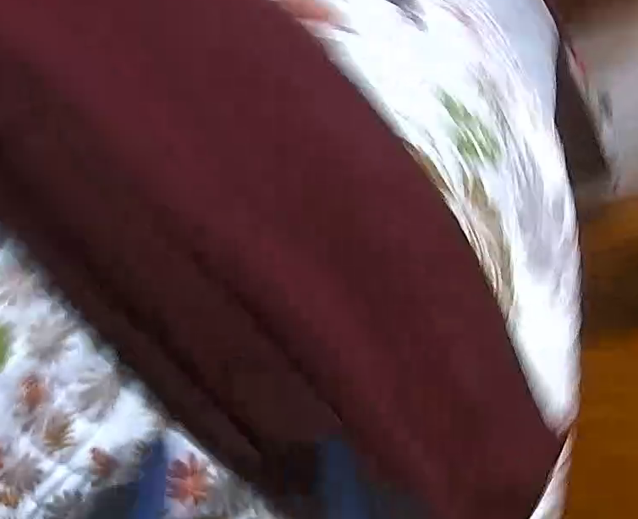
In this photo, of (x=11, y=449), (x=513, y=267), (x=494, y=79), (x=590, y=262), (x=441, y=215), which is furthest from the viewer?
(x=590, y=262)

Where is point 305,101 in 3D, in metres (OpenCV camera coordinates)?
(-0.005, -0.065, 0.209)

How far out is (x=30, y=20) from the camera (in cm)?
12.9

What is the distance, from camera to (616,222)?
72.87 inches

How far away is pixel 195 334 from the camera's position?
0.146 meters

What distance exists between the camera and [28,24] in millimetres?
128

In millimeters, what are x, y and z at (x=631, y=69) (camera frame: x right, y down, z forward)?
(1260, -785, 1713)

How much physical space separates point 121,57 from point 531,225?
36.9cm

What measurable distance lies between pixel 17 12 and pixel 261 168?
0.324 ft

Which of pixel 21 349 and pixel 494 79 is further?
pixel 494 79

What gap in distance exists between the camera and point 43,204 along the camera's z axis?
5.00 inches

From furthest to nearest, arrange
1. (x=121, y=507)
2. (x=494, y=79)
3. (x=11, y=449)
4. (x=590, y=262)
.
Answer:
(x=590, y=262) > (x=494, y=79) > (x=11, y=449) > (x=121, y=507)

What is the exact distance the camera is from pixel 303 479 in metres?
0.161

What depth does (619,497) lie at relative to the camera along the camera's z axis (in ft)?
3.378

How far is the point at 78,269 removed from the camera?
0.439 ft

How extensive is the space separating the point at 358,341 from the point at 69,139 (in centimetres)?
11.7

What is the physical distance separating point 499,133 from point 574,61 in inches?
62.93

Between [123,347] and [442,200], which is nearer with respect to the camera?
[123,347]

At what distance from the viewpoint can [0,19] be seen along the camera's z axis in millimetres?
122

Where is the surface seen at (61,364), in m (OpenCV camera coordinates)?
(-0.069, 0.027, 0.126)

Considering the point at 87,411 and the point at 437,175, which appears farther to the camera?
the point at 437,175

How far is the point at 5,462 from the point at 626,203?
7.394 ft

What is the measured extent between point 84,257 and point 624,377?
1.553 meters
